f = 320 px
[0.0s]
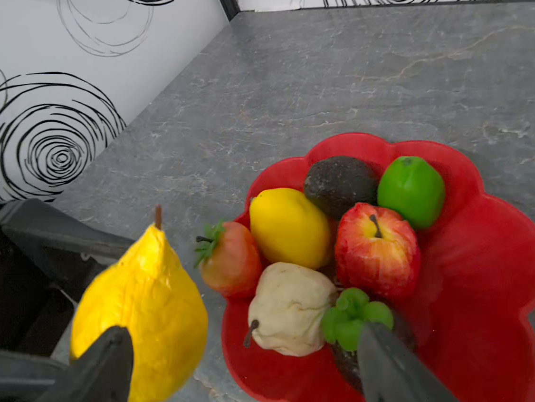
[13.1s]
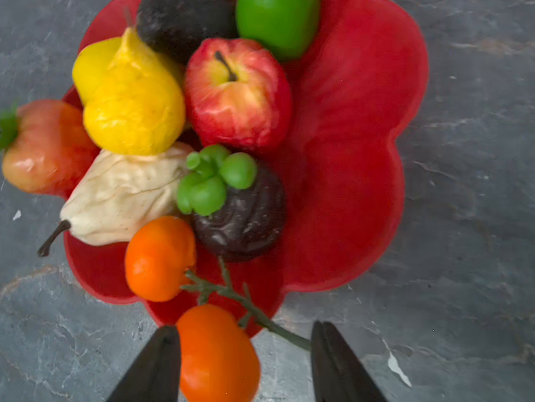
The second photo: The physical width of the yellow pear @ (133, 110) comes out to 4.8 centimeters.
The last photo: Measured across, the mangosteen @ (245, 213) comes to 6.3 centimeters.
